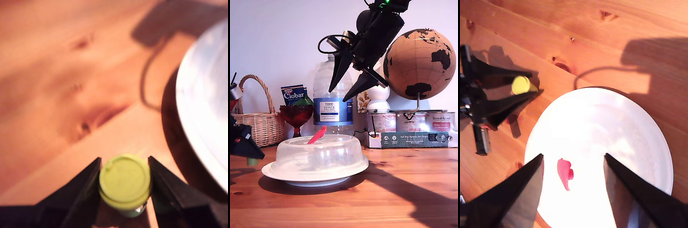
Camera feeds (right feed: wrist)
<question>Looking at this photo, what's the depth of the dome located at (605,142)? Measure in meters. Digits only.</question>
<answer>0.28</answer>
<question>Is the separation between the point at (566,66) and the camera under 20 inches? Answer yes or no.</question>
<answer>yes</answer>
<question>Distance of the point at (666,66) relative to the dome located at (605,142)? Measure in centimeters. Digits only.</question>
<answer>12</answer>
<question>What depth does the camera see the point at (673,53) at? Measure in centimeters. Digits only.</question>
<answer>25</answer>
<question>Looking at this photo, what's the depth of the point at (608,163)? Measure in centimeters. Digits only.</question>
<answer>12</answer>
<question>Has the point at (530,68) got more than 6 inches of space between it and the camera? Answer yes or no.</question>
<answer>yes</answer>
